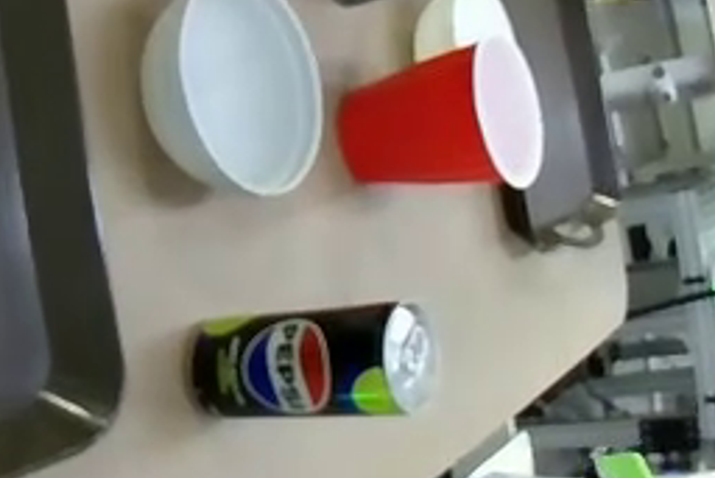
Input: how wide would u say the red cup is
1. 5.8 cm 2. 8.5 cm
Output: 2.
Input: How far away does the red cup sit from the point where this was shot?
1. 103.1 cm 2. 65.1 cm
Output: 2.
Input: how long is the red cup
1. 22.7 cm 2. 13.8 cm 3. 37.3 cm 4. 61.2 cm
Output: 2.
